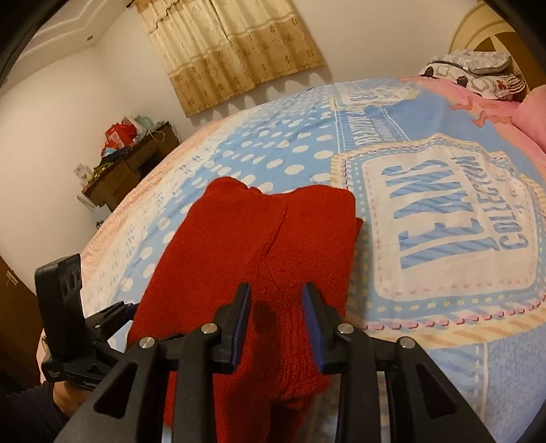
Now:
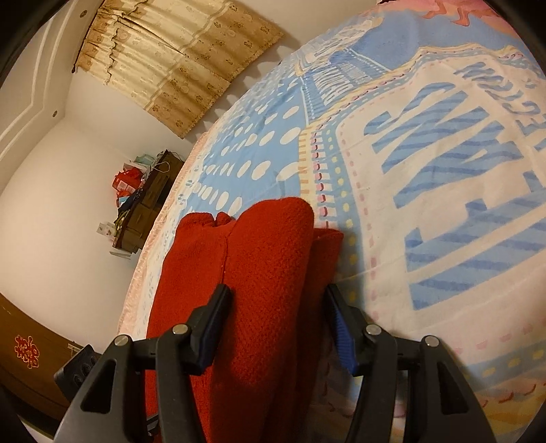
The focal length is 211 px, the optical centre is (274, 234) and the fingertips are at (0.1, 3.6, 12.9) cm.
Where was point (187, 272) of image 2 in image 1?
[225, 221]
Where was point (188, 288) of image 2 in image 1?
[226, 233]
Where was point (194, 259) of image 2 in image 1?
[234, 212]
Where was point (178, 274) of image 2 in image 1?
[213, 220]
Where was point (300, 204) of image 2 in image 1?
[351, 196]
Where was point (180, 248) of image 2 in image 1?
[216, 199]
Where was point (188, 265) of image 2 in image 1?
[227, 215]
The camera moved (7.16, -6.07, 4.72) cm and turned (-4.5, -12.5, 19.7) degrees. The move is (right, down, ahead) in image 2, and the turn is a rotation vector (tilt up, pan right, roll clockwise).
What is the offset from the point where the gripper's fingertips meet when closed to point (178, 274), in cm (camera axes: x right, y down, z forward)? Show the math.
Same point in image 1: (213, 220)
Lens distortion: too large to triangulate
Estimated depth ≈ 18.2 cm
Right of the camera ≈ -9.0 cm
Down from the camera ≈ 3.7 cm
From the fingertips = (right, down, depth) − fingertips = (-9.0, 3.7, 18.2) − (0.1, 3.6, 12.9) = (-9.1, 0.1, 5.3) cm
Would the fingertips close on that exact spot? no
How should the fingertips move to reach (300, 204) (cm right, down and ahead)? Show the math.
Same point in image 1: (351, 196)
Lens distortion: too large to triangulate
Estimated depth ≈ 11.2 cm
Right of the camera = (x − centre x) × depth ÷ focal length = (300 − 274) × 11.2 ÷ 211 = 1.4 cm
Down from the camera = (y − centre y) × depth ÷ focal length = (204 − 234) × 11.2 ÷ 211 = -1.6 cm
From the fingertips = (right, down, depth) − fingertips = (1.4, -1.6, 11.2) − (0.1, 3.6, 12.9) = (1.3, -5.2, -1.7) cm
Would the fingertips close on that exact spot? no
